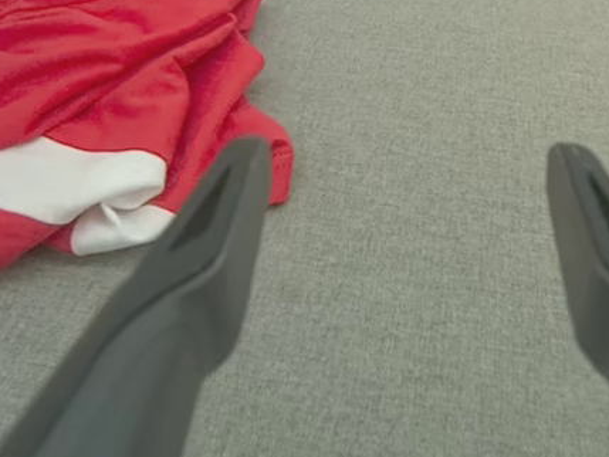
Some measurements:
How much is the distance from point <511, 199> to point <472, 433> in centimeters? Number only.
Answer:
9.7
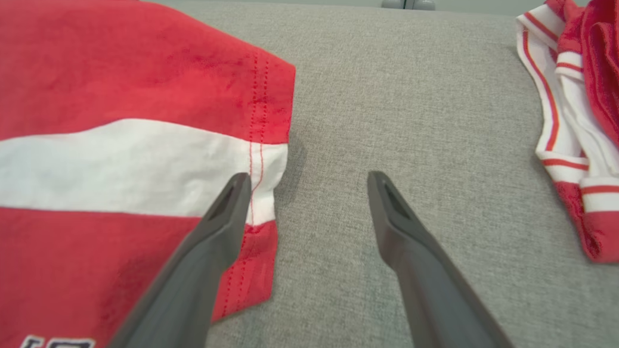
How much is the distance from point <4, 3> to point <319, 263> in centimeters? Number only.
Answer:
18.8
